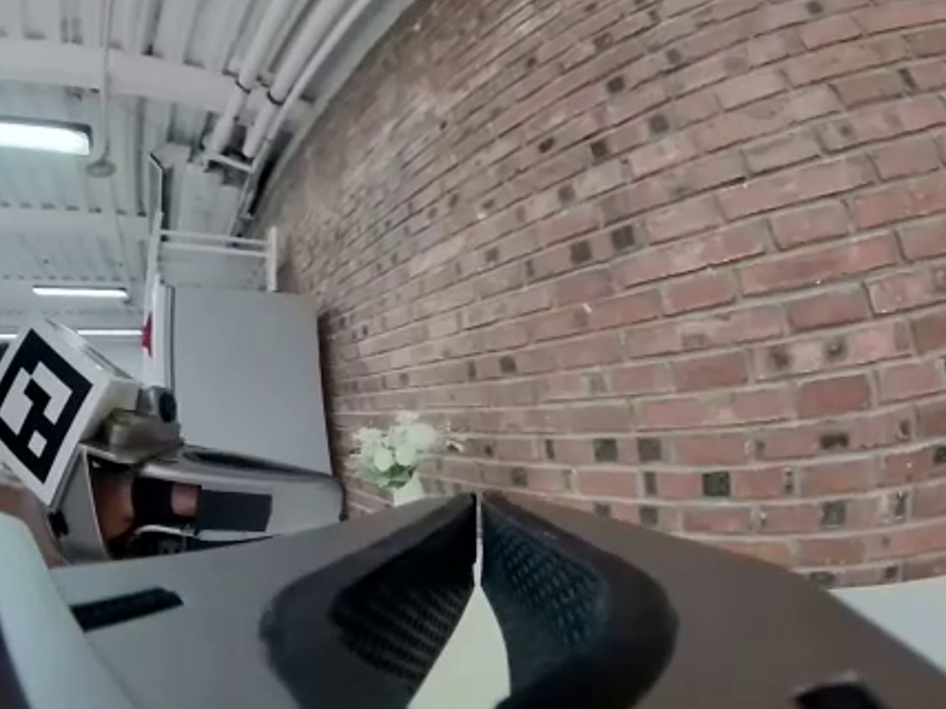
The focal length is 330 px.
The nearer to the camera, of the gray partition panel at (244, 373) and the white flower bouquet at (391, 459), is the white flower bouquet.
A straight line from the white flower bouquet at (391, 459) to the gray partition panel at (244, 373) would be 66.3 cm long.
